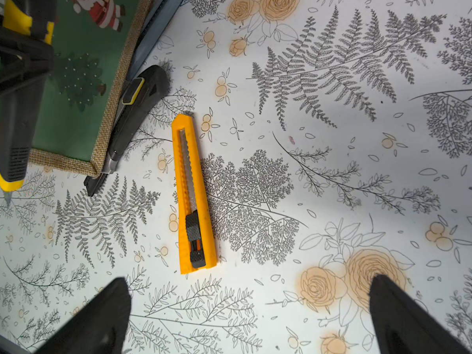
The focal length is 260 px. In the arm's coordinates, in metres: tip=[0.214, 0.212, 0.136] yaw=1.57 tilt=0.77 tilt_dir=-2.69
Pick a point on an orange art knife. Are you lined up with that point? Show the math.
Orange art knife: pixel (192, 196)
Going straight down, the gripper lands at: (310, 244)
Gap right in the image ~ -0.107 m
Gap up in the image ~ 0.034 m
Image right, in the arm's axes = (cos(yaw), sin(yaw)) = (cos(1.57), sin(1.57)) = (0.001, 1.000)
Image up, in the arm's axes = (-sin(yaw), cos(yaw)) = (-1.000, 0.001)
Move = gap right * image right + gap up * image up = -0.107 * (0.001, 1.000) + 0.034 * (-1.000, 0.001) = (-0.034, -0.107) m
New position = tip + move = (0.214, 0.212) + (-0.034, -0.107) = (0.180, 0.105) m
Length of the move = sqrt((-0.034)**2 + (-0.107)**2) = 0.112 m
Lined up (within 0.02 m)? 0.112 >= 0.02, so no
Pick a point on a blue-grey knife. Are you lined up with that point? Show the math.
Blue-grey knife: pixel (159, 12)
Going straight down, the gripper lands at: (310, 244)
Gap right in the image ~ -0.156 m
Gap up in the image ~ 0.225 m
Image right, in the arm's axes = (cos(yaw), sin(yaw)) = (cos(1.57), sin(1.57)) = (0.001, 1.000)
Image up, in the arm's axes = (-sin(yaw), cos(yaw)) = (-1.000, 0.001)
Move = gap right * image right + gap up * image up = -0.156 * (0.001, 1.000) + 0.225 * (-1.000, 0.001) = (-0.225, -0.156) m
New position = tip + move = (0.214, 0.212) + (-0.225, -0.156) = (-0.011, 0.056) m
Length of the move = sqrt((-0.225)**2 + (-0.156)**2) = 0.274 m
Lined up (within 0.02 m)? 0.274 >= 0.02, so no
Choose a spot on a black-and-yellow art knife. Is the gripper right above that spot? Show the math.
Black-and-yellow art knife: pixel (17, 127)
Going straight down, the gripper lands at: (310, 244)
Gap right in the image ~ -0.145 m
Gap up in the image ~ 0.069 m
Image right, in the arm's axes = (cos(yaw), sin(yaw)) = (cos(1.57), sin(1.57)) = (0.001, 1.000)
Image up, in the arm's axes = (-sin(yaw), cos(yaw)) = (-1.000, 0.001)
Move = gap right * image right + gap up * image up = -0.145 * (0.001, 1.000) + 0.069 * (-1.000, 0.001) = (-0.069, -0.145) m
New position = tip + move = (0.214, 0.212) + (-0.069, -0.145) = (0.145, 0.067) m
Length of the move = sqrt((-0.069)**2 + (-0.145)**2) = 0.161 m
Lined up (within 0.02 m)? 0.161 >= 0.02, so no
